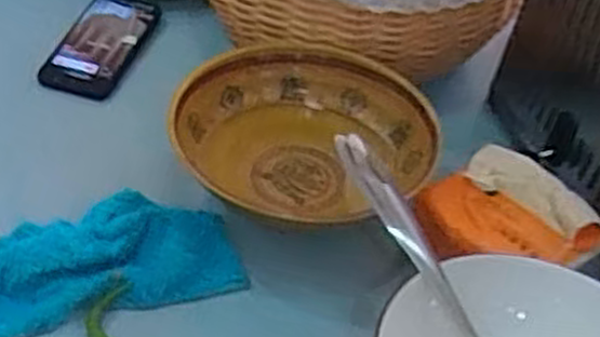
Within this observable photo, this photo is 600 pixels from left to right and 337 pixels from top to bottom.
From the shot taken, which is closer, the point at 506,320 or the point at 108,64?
the point at 506,320

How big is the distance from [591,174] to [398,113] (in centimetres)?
16.0

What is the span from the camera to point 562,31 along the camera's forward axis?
78.8 centimetres

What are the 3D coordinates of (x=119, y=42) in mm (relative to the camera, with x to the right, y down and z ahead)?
(-182, -128, 846)

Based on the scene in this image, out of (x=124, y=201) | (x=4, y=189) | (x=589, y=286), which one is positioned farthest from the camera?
(x=4, y=189)

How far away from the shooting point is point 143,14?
89.2 centimetres

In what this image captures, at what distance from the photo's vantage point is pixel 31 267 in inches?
23.66

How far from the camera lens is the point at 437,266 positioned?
0.59 meters

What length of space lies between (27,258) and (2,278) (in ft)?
0.08

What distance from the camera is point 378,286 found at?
659mm

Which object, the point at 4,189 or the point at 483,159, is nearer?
the point at 483,159

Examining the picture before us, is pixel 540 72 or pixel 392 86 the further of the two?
pixel 540 72

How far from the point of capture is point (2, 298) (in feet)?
1.96

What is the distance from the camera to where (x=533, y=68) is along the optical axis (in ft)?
2.71

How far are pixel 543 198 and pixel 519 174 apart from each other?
0.03m

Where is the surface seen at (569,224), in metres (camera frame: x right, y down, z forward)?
(0.196, 0.042, 0.649)

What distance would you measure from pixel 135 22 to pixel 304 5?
8.34 inches

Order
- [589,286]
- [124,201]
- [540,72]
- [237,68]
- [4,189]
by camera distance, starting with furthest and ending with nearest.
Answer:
[4,189] → [540,72] → [237,68] → [124,201] → [589,286]

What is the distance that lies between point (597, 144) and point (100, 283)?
42.5 cm

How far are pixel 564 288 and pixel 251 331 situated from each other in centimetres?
21.9

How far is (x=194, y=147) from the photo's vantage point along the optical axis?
26.84 inches

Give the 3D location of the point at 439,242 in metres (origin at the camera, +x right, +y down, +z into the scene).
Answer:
(0.105, 0.057, 0.662)

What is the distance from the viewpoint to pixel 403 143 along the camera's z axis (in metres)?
0.74
